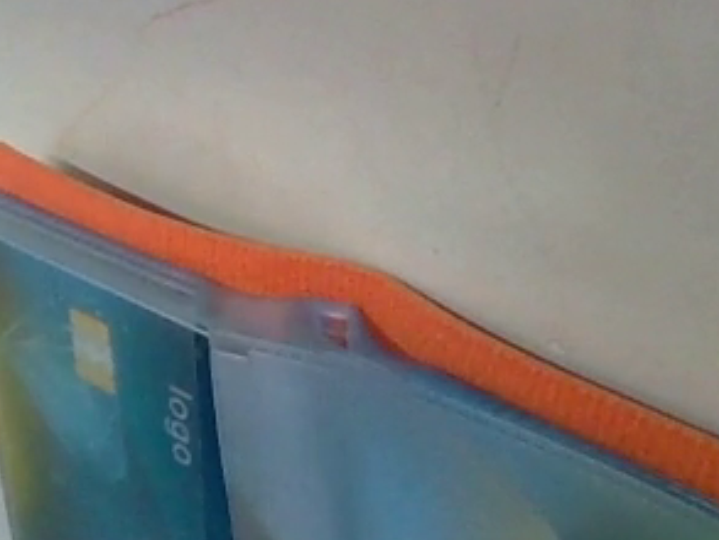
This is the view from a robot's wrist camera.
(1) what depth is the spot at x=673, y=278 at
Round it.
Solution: About 0.08 meters
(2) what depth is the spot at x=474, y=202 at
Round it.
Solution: About 0.10 meters
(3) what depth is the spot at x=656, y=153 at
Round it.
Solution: About 0.08 meters
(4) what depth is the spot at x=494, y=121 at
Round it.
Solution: About 0.09 meters
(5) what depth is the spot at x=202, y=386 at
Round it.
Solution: About 0.11 meters
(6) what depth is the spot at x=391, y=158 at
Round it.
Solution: About 0.10 meters
